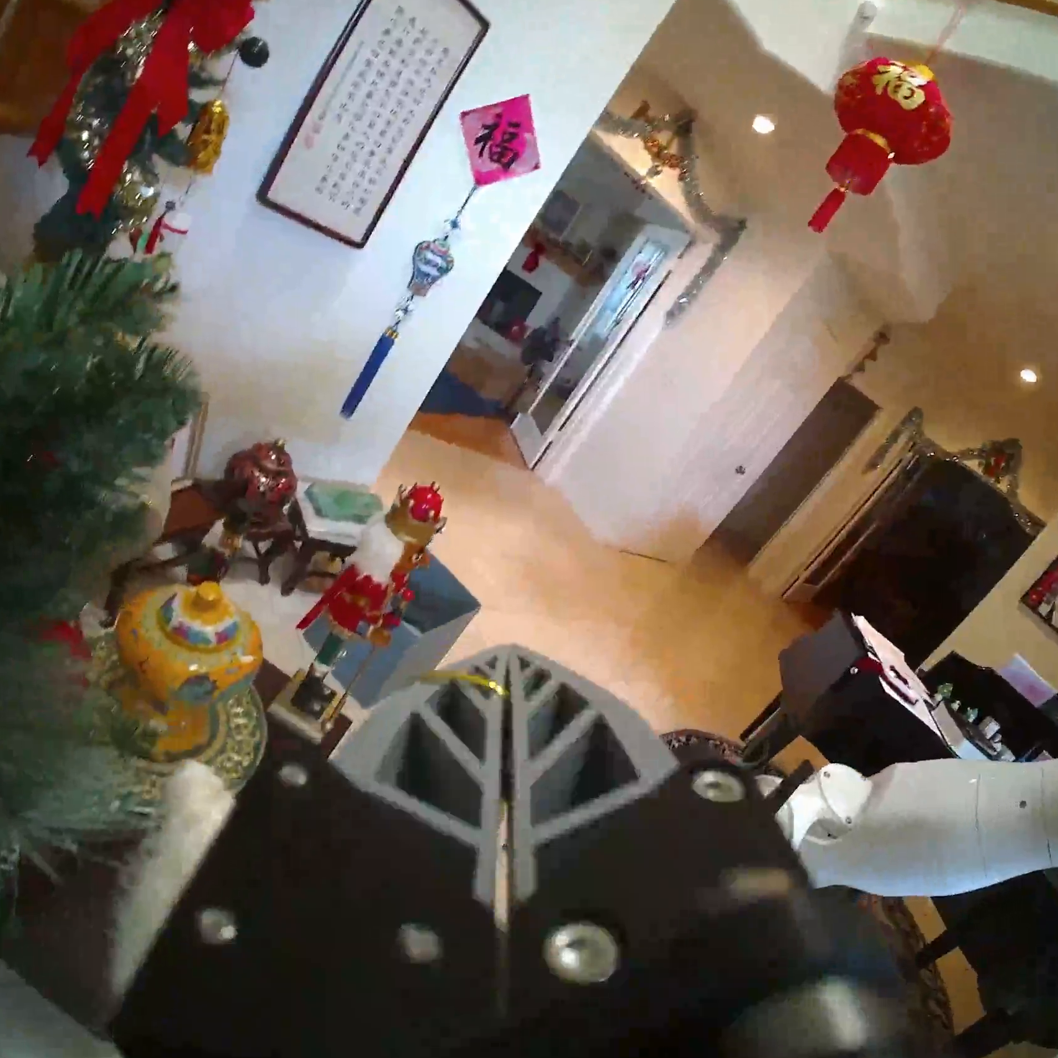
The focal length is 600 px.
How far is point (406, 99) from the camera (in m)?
1.47
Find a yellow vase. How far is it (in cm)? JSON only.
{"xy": [187, 642], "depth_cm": 56.8}
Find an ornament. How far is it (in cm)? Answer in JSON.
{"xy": [208, 129], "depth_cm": 83.0}
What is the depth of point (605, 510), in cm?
416.1
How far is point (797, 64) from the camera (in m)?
1.89
